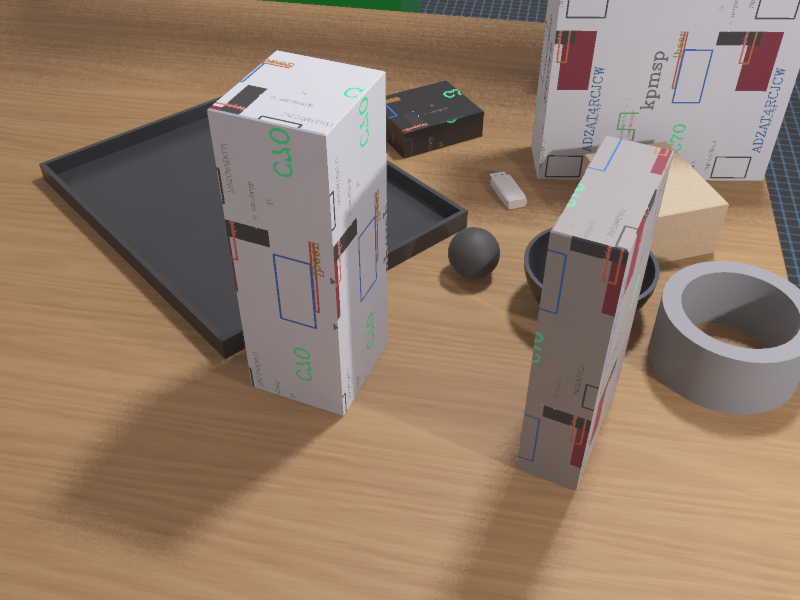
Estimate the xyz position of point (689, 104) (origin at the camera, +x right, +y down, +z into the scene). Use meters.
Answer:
(0.241, -0.163, 0.724)

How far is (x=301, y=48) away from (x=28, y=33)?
12.61 inches

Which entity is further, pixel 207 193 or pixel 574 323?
pixel 207 193

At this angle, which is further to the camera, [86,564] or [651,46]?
[651,46]

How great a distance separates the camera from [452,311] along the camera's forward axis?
0.643m

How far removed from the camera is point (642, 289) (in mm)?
630

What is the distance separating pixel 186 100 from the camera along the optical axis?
0.883 m

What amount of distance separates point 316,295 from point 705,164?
1.395 ft

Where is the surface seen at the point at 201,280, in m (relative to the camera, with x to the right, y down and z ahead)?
(-0.152, -0.015, 0.665)

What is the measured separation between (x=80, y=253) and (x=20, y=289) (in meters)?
0.055

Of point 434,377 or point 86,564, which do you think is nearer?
point 86,564

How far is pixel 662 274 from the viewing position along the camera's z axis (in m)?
0.675

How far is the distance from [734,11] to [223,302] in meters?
0.451

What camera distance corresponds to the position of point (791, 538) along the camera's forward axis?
19.58 inches

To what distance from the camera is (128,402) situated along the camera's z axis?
0.575 m

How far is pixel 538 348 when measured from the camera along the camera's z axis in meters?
0.464

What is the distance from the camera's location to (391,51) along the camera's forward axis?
96.8cm

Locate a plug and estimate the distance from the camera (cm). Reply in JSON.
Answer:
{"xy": [508, 190], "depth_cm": 74.5}
